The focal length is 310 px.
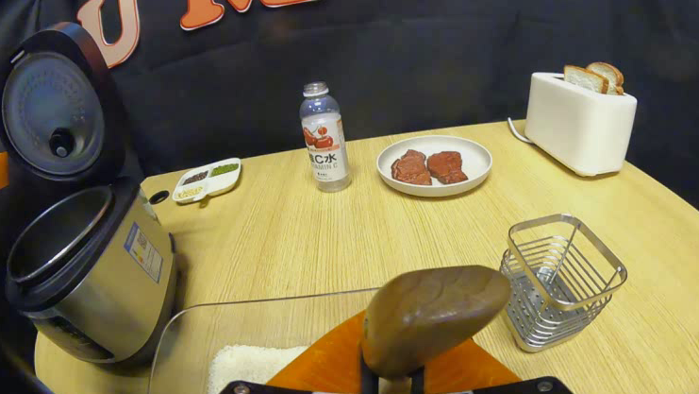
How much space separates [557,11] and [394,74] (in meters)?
0.51

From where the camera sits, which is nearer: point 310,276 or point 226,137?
point 310,276

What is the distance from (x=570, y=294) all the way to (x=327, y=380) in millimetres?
268

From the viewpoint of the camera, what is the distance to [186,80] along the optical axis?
0.64 metres

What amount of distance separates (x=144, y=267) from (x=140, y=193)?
0.396 feet

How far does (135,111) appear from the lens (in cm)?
68.7

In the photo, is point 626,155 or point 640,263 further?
point 626,155

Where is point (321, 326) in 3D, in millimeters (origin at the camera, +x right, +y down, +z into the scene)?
(-33, 151, 287)

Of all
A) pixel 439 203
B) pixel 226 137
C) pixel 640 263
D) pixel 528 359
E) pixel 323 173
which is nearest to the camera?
pixel 528 359

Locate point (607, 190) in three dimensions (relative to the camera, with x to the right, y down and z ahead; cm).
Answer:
(42.1, -0.4, 36.7)

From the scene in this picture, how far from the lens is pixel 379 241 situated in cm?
39.4

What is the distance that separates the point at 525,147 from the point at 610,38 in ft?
1.88

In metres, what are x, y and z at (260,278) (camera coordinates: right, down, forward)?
(-0.115, 0.118, 0.366)

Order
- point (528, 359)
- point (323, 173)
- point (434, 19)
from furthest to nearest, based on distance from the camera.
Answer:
1. point (434, 19)
2. point (323, 173)
3. point (528, 359)

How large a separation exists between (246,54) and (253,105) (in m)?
0.14

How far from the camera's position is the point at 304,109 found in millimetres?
453

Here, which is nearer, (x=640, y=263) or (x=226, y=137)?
(x=640, y=263)

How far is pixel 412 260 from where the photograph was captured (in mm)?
351

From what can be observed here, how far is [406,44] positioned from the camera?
2.024ft

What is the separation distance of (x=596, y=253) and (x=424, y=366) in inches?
12.69

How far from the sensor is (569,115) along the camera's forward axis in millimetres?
396

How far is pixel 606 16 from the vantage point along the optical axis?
48.2 centimetres

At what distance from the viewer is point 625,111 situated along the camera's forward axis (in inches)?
12.43
